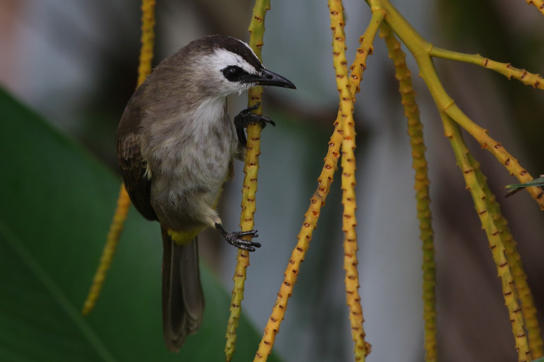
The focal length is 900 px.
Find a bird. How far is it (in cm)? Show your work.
Pixel: (189, 160)
Endpoints: (167, 347), (204, 37)
Apparent size = √((204 - 167)² + (347 - 37)²) = 312 px
Real size ≈ 15.3 cm
Depth = focal length · real size / apparent size = 900 · 15.3 / 312 = 44.1 cm
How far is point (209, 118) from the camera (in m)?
0.434
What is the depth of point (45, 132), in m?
0.419
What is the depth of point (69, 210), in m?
0.427
